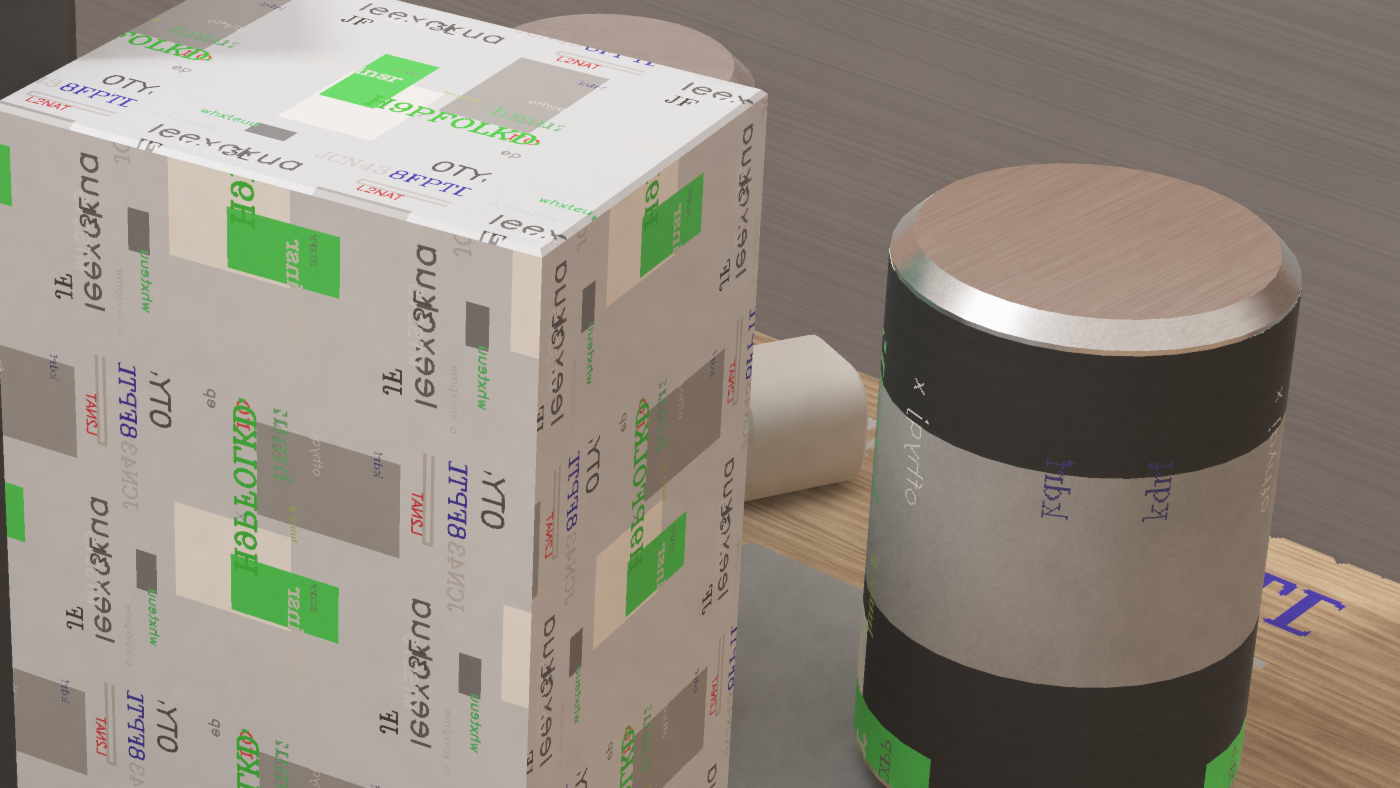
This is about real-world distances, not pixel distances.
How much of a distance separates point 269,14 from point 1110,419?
0.168m

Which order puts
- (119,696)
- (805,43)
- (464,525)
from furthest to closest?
(805,43) > (119,696) > (464,525)

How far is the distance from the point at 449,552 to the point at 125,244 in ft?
0.212

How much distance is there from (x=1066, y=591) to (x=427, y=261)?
191 mm

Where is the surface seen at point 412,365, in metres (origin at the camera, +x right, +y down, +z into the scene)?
(-0.040, -0.004, 0.538)

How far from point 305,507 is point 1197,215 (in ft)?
0.694

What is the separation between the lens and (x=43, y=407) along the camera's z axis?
0.575 m

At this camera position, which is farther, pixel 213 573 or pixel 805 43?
pixel 805 43

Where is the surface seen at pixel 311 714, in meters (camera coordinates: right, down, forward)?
(-0.058, 0.048, 0.573)

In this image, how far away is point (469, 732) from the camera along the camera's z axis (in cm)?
56.0

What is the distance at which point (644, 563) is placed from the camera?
0.577m

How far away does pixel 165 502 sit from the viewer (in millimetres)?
570

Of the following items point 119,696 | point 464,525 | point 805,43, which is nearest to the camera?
point 464,525

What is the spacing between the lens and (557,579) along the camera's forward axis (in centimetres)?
55.1

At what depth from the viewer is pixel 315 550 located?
0.560 m

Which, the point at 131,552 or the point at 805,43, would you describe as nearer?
the point at 131,552

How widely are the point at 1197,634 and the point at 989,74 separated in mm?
414

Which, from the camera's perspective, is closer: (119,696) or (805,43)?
(119,696)

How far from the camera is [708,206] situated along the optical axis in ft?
1.854

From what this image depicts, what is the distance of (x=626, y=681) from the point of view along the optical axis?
0.582 m

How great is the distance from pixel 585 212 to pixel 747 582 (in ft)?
0.892

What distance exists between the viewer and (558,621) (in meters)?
0.555

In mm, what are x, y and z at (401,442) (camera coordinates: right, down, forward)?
(-42, 7, 544)
